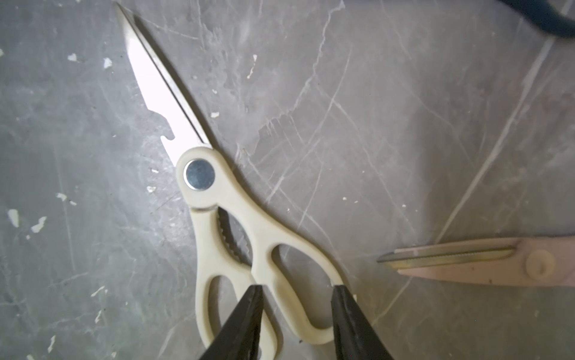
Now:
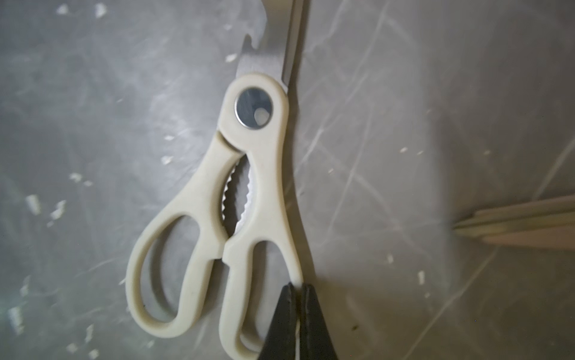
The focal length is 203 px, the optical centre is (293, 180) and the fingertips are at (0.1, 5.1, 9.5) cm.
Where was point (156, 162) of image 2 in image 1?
[141, 190]
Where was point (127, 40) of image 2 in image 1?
[128, 89]
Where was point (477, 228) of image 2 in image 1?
[394, 263]
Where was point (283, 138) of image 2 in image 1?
[239, 185]
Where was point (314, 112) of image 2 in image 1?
[278, 163]
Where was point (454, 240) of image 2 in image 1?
[380, 270]
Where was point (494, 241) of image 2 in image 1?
[407, 273]
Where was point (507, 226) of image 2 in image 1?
[415, 262]
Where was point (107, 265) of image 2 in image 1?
[82, 278]
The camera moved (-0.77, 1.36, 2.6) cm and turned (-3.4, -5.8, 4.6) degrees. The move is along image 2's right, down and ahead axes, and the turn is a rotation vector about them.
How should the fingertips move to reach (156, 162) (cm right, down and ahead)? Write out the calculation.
In image 1: (141, 190)
Lens distortion: small
Corrected for the turn = (141, 190) rotated by (3.4, 5.8, -4.6) degrees = (172, 188)
Parallax in y = 188 - 162 = 26 px
Pixels from centre = 188 - 180 = 8 px
Depth = (focal length * move down - pixels from centre * move ahead) / parallax = (203 * 1.36 - 8 * 2.6) / 26 = (276.08 - 20.8) / 26 = 255.28 / 26 = 9.8 cm
Right of the camera = (x - centre x) * depth / focal length = (156 - 293) * 9.8 / 203 = -6.6 cm
Down from the camera = (y - centre y) * depth / focal length = (162 - 180) * 9.8 / 203 = -0.9 cm
Offset = (right, down, depth) - fingertips = (-6.6, -0.9, 9.8) - (0.1, 5.1, 9.5) = (-6.7, -6.0, 0.3) cm
Would closing now pinch that exact spot? no
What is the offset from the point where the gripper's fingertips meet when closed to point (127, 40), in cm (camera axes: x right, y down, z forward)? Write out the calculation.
In image 1: (128, 89)
Lens distortion: small
Corrected for the turn = (128, 89) rotated by (3.4, 5.8, -4.6) degrees = (149, 94)
Parallax in y = 94 - 40 = 54 px
Pixels from centre = 94 - 180 = -86 px
Depth = (focal length * move down - pixels from centre * move ahead) / parallax = (203 * 1.36 - (-86) * 2.6) / 54 = (276.08 - (-223.6)) / 54 = 499.68 / 54 = 9.3 cm
Right of the camera: about -7.6 cm
Down from the camera: about -6.0 cm
Offset = (right, down, depth) - fingertips = (-7.6, -6.0, 9.3) - (0.1, 5.1, 9.5) = (-7.7, -11.1, -0.2) cm
Would closing now pinch that exact spot? no
